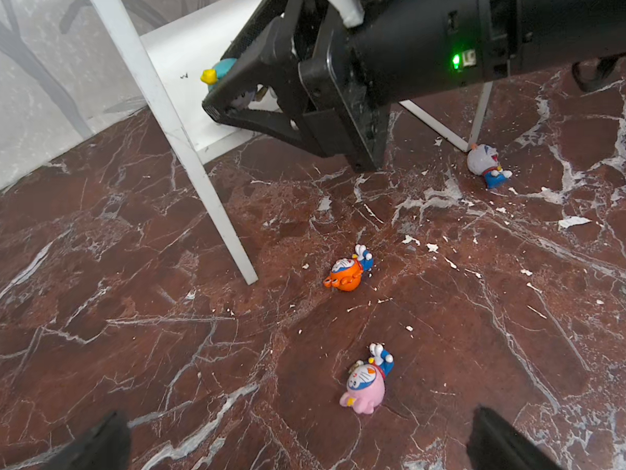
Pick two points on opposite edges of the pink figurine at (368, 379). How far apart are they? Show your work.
Actual size ≈ 5.3 cm
Edge pixels: (356, 412), (381, 344)
Apparent size = √((381 - 356)² + (412 - 344)²) = 72 px
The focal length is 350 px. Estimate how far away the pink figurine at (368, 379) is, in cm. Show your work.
Depth = focal length · actual size / apparent size = 350 · 5.3 / 72 = 25.8 cm
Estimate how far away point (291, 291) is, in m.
0.349
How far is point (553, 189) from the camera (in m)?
0.359
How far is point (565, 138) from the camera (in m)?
0.393
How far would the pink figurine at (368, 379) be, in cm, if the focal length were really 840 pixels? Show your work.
Depth = focal length · actual size / apparent size = 840 · 5.3 / 72 = 61.8 cm
